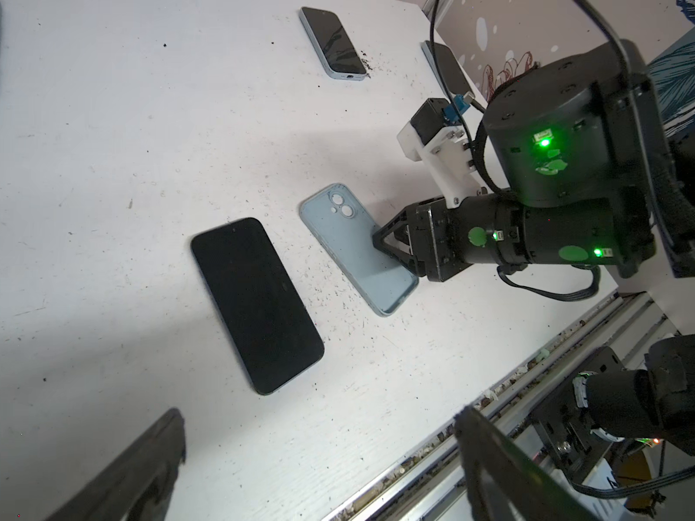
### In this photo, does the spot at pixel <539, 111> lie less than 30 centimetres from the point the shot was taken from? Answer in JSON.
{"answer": true}

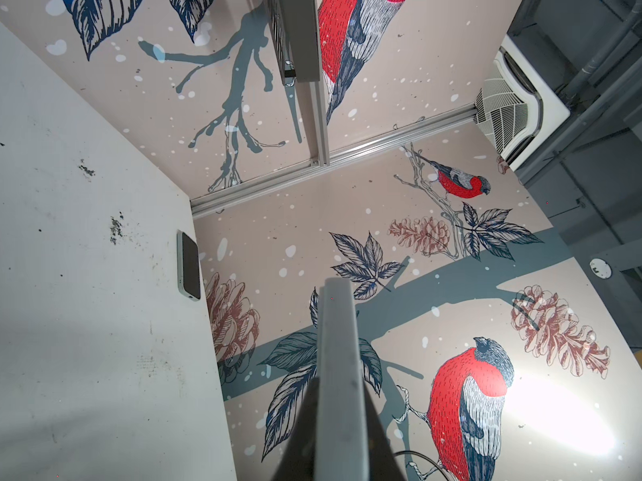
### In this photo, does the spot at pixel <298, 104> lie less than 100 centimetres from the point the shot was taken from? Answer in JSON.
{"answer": true}

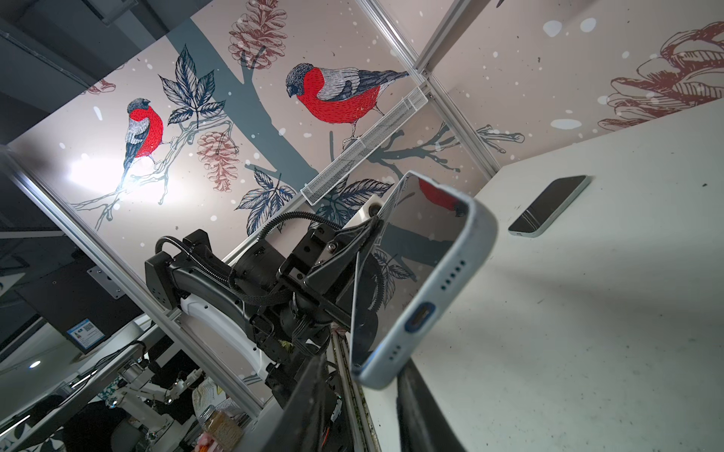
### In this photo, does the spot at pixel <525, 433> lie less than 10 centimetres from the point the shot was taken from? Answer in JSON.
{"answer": false}

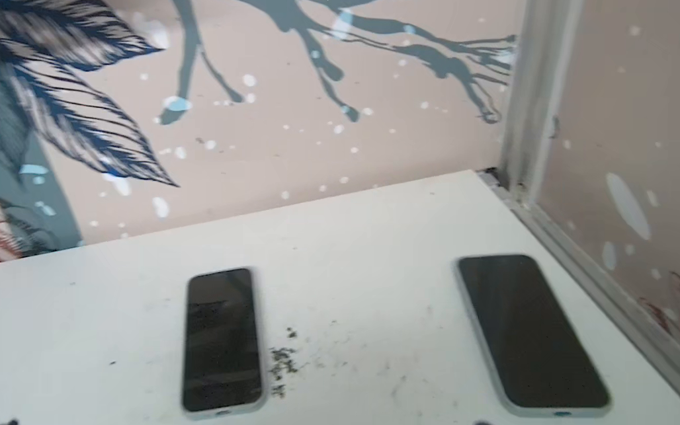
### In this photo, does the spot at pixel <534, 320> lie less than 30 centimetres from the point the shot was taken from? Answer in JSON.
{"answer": false}

